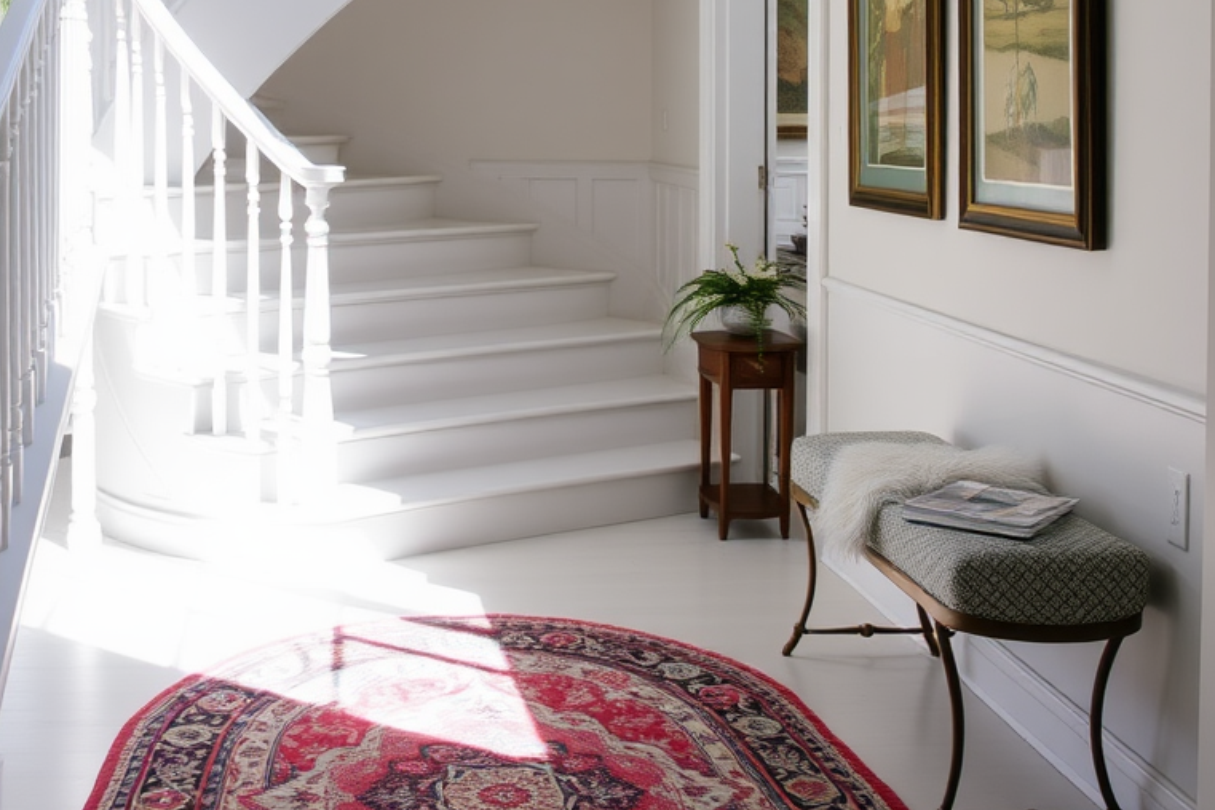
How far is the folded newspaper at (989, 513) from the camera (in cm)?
295.1
